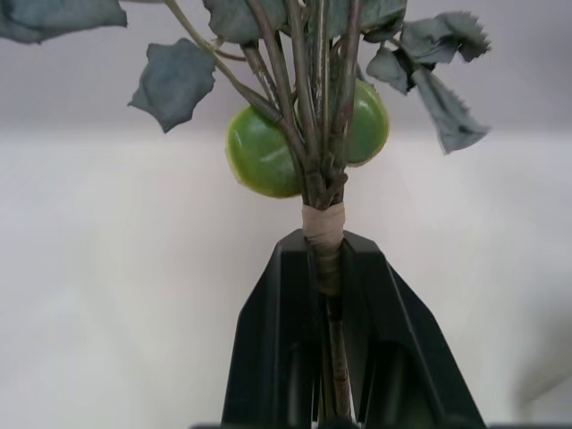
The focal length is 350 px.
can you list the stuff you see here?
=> a bundle of leafy stems with a tan wrap, two round green objects, dark gripper fingers and a pale surface.
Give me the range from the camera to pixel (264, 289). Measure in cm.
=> About 7.3 centimeters.
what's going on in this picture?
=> a dark gripper is holding a bunch of artificial-looking stems with grey-green leaves over a pale surface, with two round green things behind them.
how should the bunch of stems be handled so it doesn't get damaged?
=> hold it gently by the wrapped part and keep the leaves from getting crushed.
